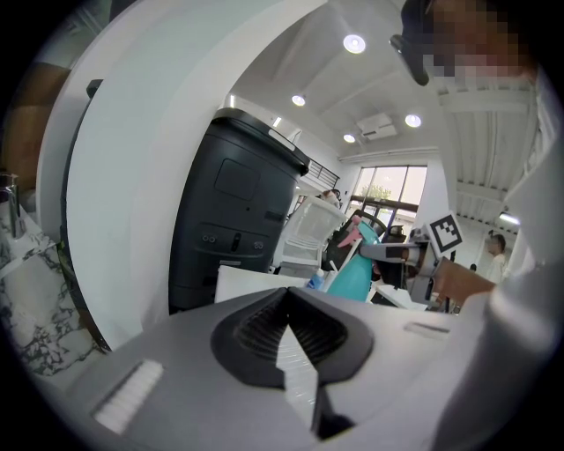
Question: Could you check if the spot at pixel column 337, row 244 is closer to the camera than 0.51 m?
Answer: nope

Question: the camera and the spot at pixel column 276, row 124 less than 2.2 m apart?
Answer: nope

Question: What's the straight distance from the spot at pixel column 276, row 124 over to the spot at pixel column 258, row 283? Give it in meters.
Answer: 6.52 m

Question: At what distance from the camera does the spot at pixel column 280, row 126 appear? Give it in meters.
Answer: 5.11 m

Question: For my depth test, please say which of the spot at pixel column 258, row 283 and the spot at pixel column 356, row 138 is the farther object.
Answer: the spot at pixel column 356, row 138

